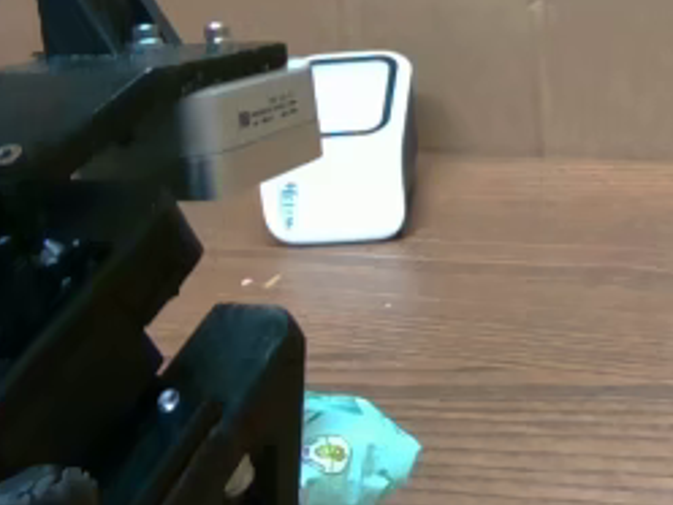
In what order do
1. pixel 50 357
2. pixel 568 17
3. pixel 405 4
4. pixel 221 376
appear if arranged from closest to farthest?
pixel 50 357 → pixel 221 376 → pixel 568 17 → pixel 405 4

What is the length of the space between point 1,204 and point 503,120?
53.0 cm

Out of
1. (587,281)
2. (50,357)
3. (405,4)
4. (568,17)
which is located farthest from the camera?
(405,4)

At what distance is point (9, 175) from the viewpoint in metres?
0.151

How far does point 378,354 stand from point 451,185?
200 mm

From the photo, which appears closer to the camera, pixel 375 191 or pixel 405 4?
pixel 375 191

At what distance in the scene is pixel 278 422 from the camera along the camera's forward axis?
0.518 ft

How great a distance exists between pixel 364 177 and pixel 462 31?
15.9 cm

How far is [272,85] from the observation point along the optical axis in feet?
0.619

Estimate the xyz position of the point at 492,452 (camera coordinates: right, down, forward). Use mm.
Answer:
(67, 85, 375)

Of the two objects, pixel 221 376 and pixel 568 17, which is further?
pixel 568 17

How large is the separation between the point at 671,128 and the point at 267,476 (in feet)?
1.665

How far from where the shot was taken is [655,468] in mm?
347

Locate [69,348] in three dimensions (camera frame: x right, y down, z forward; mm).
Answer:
(-35, 13, 131)

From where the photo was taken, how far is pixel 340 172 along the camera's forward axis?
0.540 meters

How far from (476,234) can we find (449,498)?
225mm

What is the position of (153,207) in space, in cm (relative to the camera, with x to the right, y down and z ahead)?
(-2.7, -0.7, 14.3)

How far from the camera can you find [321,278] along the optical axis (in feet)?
1.750

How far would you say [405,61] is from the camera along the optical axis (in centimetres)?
59.6

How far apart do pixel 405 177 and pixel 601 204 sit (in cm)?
12.8

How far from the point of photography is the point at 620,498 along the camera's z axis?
33.7 cm

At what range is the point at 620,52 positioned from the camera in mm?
576

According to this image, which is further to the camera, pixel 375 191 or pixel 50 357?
pixel 375 191
